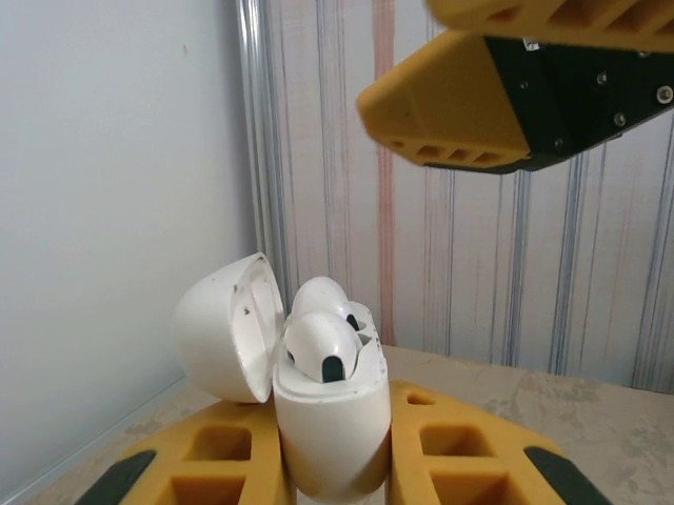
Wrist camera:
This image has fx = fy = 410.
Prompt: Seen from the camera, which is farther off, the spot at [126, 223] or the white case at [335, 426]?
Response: Comparing the white case at [335, 426] and the spot at [126, 223], the more distant object is the spot at [126, 223].

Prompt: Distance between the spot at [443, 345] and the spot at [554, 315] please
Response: The estimated distance from the spot at [554, 315] to the spot at [443, 345] is 197 mm.

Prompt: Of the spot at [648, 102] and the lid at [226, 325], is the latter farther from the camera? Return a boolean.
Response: False

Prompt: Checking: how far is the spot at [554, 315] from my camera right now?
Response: The picture puts the spot at [554, 315] at a depth of 668 mm.

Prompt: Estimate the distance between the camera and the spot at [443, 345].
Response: From where the picture was taken, the spot at [443, 345] is about 763 mm away.

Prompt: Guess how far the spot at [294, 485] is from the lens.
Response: The spot at [294, 485] is at a depth of 71 mm.

